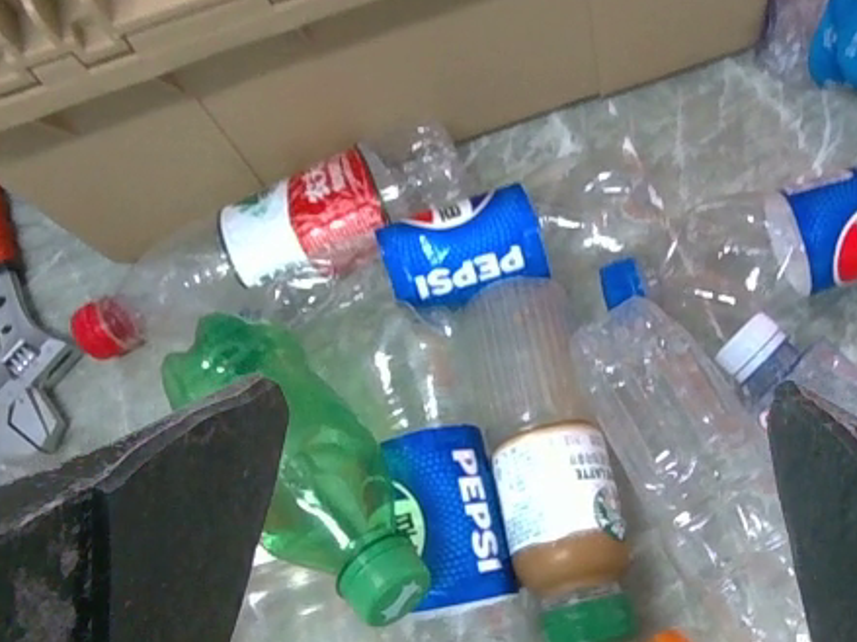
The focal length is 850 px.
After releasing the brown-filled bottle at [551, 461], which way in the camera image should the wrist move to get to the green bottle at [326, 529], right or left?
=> left
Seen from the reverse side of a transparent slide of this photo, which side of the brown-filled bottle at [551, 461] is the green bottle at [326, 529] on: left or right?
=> right
